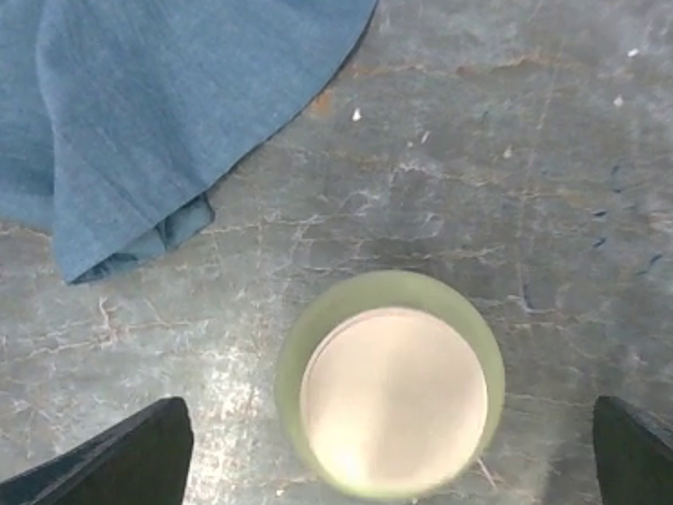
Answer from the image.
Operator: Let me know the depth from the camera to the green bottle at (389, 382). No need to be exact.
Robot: 20 cm
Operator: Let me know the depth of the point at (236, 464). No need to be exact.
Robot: 33 cm
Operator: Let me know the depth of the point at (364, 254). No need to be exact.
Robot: 33 cm
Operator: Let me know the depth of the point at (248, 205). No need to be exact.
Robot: 34 cm
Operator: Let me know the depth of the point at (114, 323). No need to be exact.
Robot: 34 cm
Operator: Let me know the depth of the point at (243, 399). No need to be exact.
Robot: 33 cm
